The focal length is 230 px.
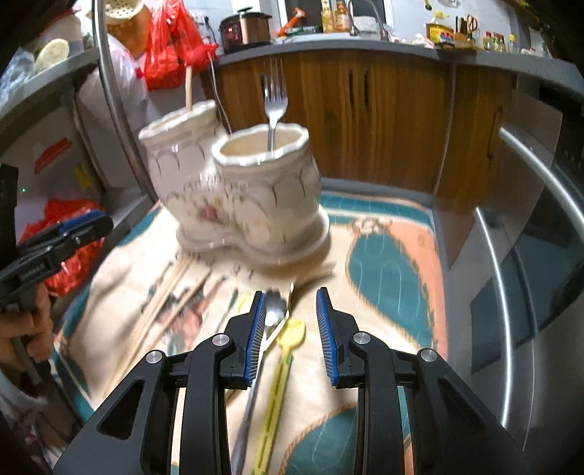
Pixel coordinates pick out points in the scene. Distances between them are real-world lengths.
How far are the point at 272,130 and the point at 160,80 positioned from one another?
0.898m

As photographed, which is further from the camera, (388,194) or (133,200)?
(388,194)

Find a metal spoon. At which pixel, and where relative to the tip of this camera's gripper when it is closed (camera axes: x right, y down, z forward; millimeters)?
(276, 311), offset (-14, 20, 48)

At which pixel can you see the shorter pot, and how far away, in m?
(270,186), 0.160 m

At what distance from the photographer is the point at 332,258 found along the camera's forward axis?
0.747 feet

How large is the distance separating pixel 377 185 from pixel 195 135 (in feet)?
3.439

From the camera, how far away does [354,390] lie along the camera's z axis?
0.133 metres

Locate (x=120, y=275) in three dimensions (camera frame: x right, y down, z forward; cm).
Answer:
(-23.1, 4.6, 23.5)

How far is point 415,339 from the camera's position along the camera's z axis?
152mm

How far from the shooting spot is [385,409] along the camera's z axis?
0.148ft

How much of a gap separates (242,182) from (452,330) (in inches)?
26.35

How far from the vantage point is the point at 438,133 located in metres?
0.737

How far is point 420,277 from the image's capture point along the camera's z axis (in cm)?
19.1

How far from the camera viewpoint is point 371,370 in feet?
0.200

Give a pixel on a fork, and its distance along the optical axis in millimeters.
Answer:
(274, 106), 190 millimeters

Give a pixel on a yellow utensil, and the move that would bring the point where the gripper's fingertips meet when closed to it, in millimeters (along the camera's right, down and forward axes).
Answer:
(288, 336), offset (-4, 41, 43)

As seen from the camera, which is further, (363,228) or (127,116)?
(127,116)

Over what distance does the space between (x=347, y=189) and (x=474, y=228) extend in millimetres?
744

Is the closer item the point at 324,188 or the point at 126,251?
the point at 126,251

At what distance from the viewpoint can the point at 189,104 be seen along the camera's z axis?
0.192m

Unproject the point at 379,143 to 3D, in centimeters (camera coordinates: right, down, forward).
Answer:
(39.1, -44.1, 89.5)
